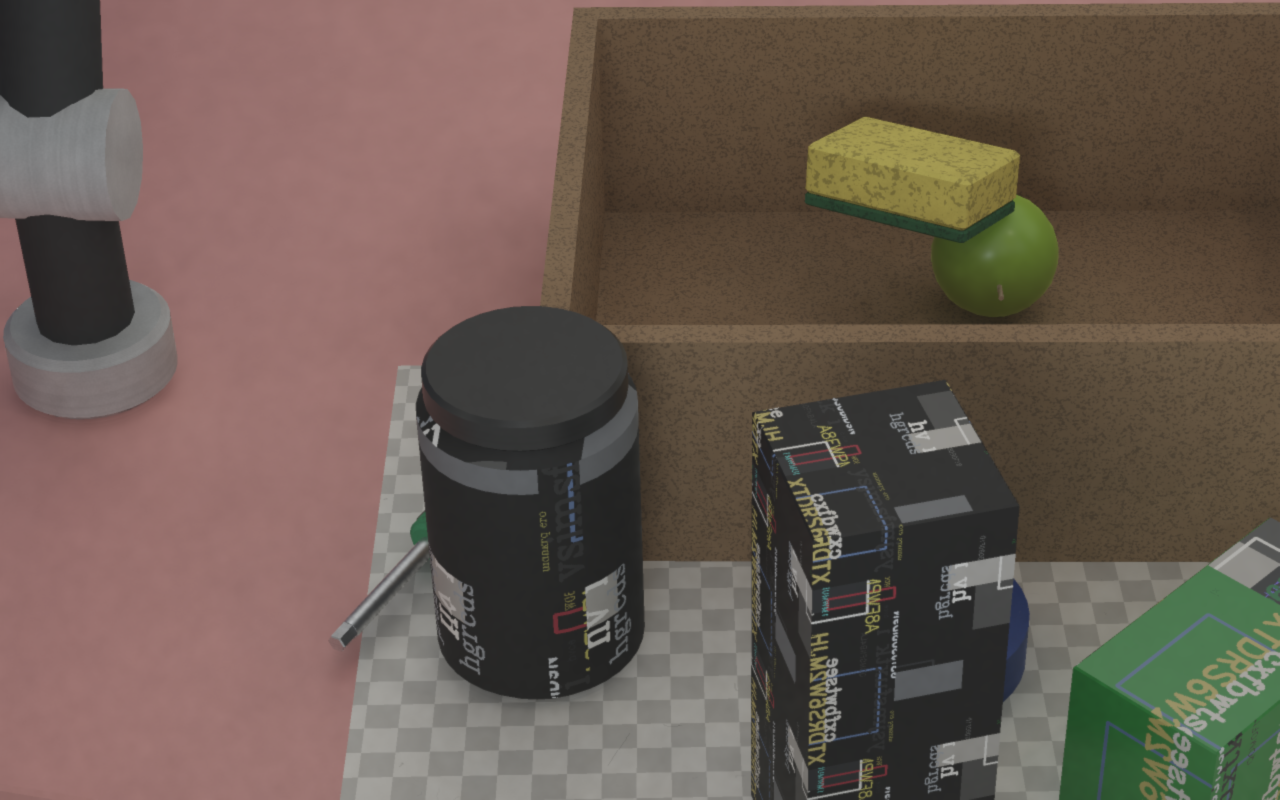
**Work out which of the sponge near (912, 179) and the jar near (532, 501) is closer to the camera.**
the jar

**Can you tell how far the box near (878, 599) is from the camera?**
84.8 centimeters

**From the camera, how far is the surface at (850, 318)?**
126.0 centimeters

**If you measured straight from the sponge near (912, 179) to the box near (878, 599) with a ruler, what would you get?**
37.7 centimeters

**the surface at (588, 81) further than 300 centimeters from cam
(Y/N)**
N

